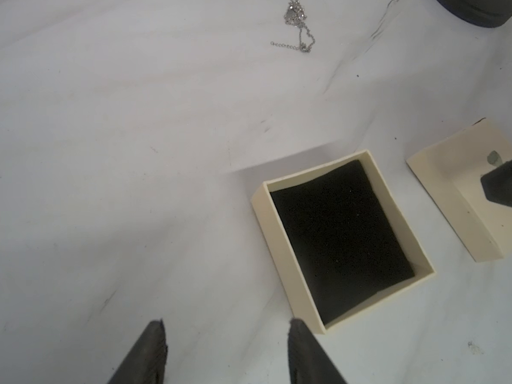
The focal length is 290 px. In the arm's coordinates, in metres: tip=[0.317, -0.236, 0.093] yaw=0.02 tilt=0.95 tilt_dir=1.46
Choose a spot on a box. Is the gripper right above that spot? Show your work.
Box: at (284, 261)
Spot straight below the gripper: (203, 335)
Offset right in the image ≈ 0.048 m
Offset up in the image ≈ 0.037 m
Image right, in the arm's axes = (cos(yaw), sin(yaw)) = (cos(0.02), sin(0.02)) = (1.000, 0.020)
Image up, in the arm's axes = (-sin(yaw), cos(yaw)) = (-0.020, 1.000)
Move = offset right × image right + offset up × image up = 0.048 × (1.000, 0.020) + 0.037 × (-0.020, 1.000) = (0.047, 0.038) m
New position = tip + move = (0.317, -0.236) + (0.047, 0.038) = (0.364, -0.198) m
Distance to move = √(0.047² + 0.038²) = 0.060 m
Lined up (within 0.02 m)? 0.060 ≥ 0.02, so no
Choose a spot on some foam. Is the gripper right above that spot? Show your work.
Foam: at (342, 234)
Spot straight below the gripper: (203, 335)
Offset right in the image ≈ 0.090 m
Offset up in the image ≈ 0.056 m
Image right, in the arm's axes = (cos(yaw), sin(yaw)) = (cos(0.02), sin(0.02)) = (1.000, 0.020)
Image up, in the arm's axes = (-sin(yaw), cos(yaw)) = (-0.020, 1.000)
Move = offset right × image right + offset up × image up = 0.090 × (1.000, 0.020) + 0.056 × (-0.020, 1.000) = (0.089, 0.058) m
New position = tip + move = (0.317, -0.236) + (0.089, 0.058) = (0.406, -0.178) m
Distance to move = √(0.089² + 0.058²) = 0.106 m
Lined up (within 0.02 m)? 0.106 ≥ 0.02, so no
